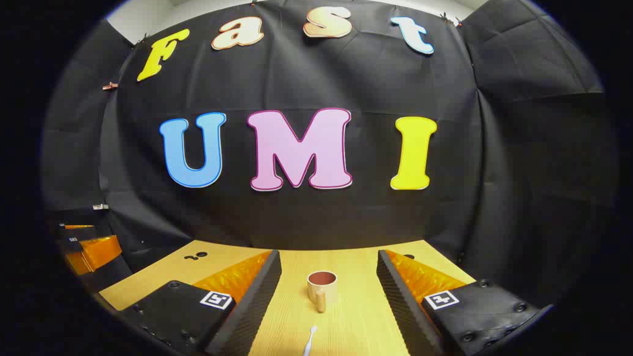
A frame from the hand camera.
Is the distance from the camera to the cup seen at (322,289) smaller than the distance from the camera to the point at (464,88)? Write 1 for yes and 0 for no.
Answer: 1
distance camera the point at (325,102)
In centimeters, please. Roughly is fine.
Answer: 61
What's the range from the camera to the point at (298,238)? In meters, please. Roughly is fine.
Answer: 0.76
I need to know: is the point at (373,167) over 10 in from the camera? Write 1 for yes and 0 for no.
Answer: 1
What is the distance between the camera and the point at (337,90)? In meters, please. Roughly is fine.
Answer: 0.61
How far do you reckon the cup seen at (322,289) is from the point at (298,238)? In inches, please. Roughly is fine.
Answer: 14
